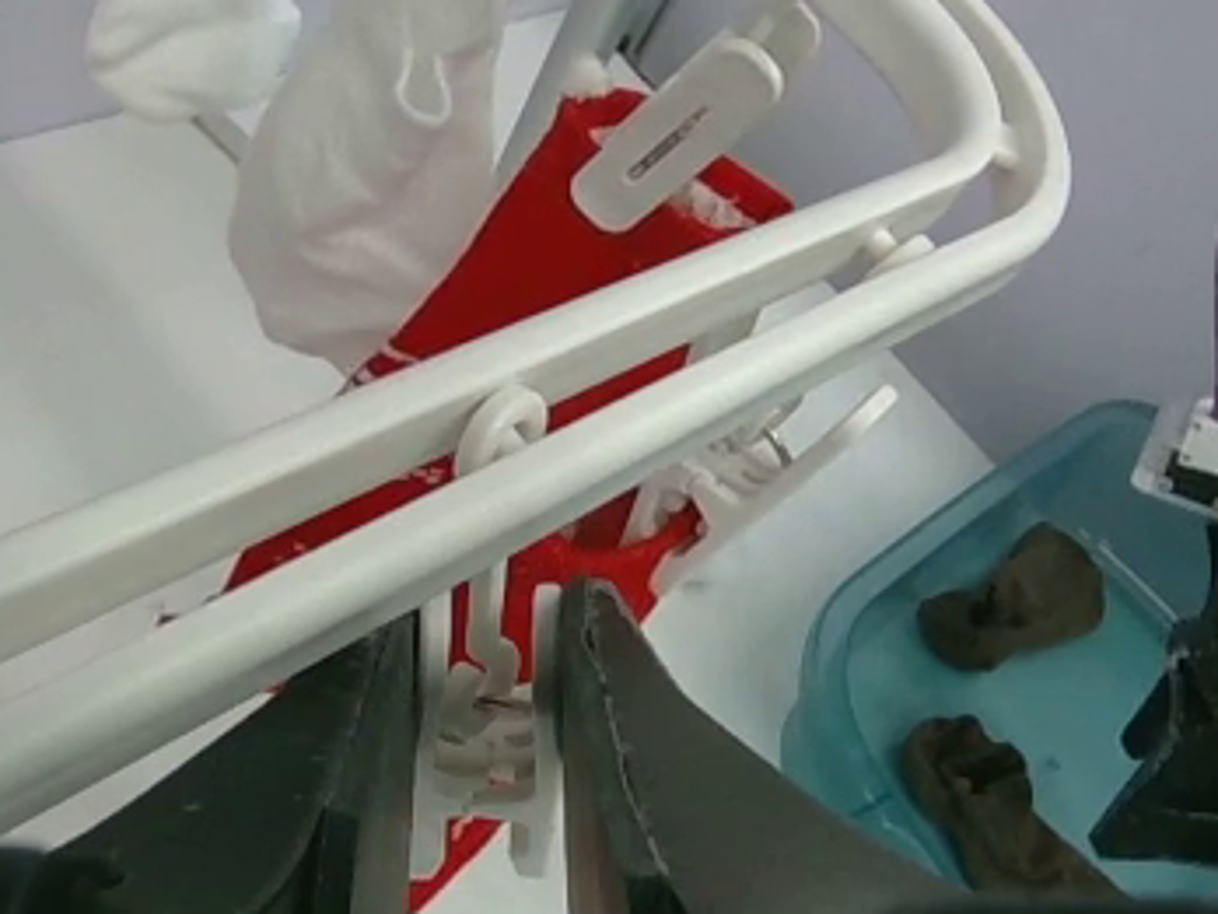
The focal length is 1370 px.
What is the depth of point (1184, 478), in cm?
48.8
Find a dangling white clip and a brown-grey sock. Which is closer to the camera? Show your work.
Dangling white clip: at (733, 75), depth ≈ 20.7 cm
Brown-grey sock: at (1037, 600), depth ≈ 69.9 cm
Compare the depths: 20.7 < 69.9
Closer: dangling white clip
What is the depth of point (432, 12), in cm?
23.6
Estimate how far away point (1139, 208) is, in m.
0.738
